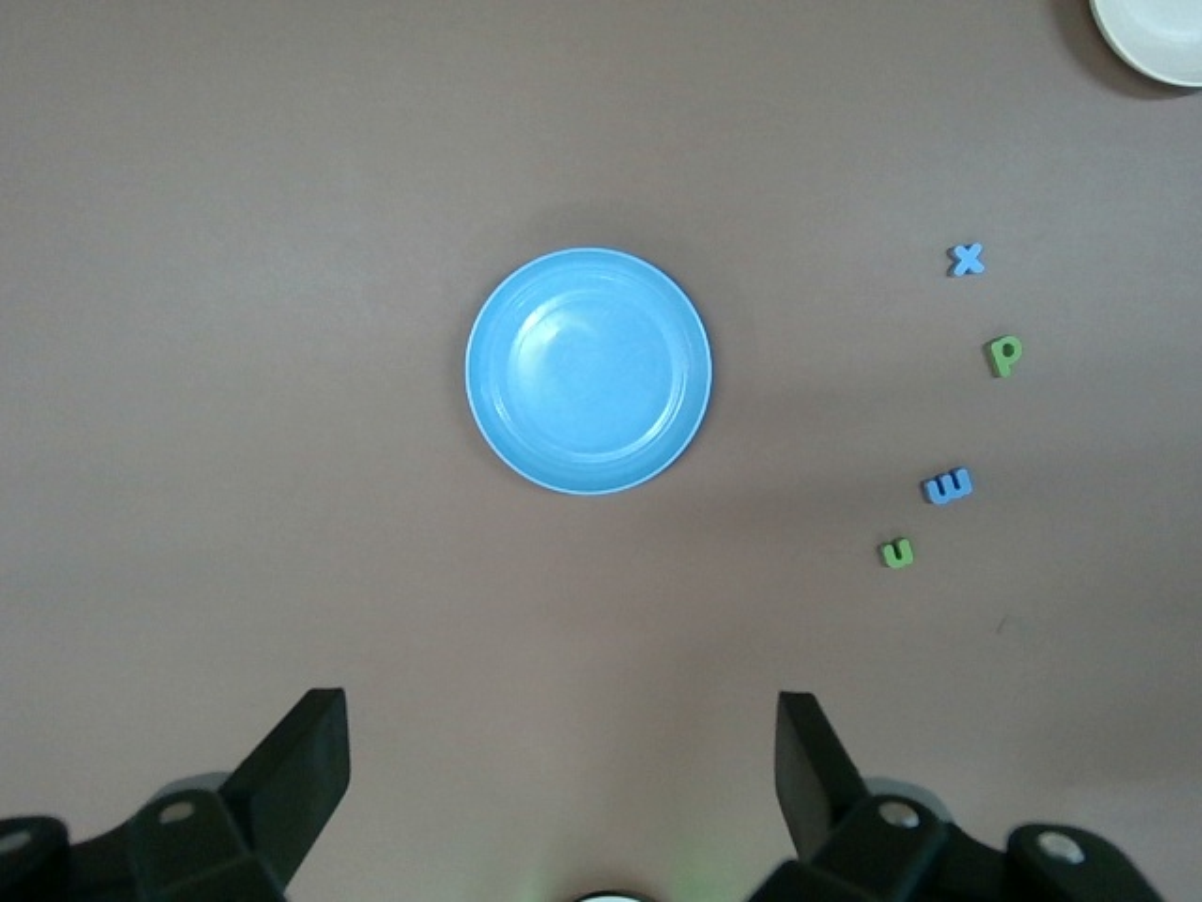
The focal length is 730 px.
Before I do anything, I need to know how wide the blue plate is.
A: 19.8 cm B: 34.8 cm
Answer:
A: 19.8 cm
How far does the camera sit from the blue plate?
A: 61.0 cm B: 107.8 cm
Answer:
A: 61.0 cm
